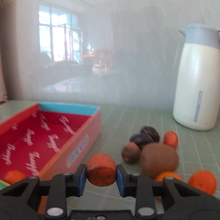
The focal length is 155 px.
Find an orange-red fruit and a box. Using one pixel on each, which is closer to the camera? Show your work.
Orange-red fruit: at (101, 173), depth ≈ 11.0 cm
Box: at (82, 133), depth ≈ 23.1 cm
Depths: 11.0 < 23.1
Closer: orange-red fruit
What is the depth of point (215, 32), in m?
0.225
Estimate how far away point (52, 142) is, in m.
0.299
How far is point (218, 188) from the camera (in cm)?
17.3
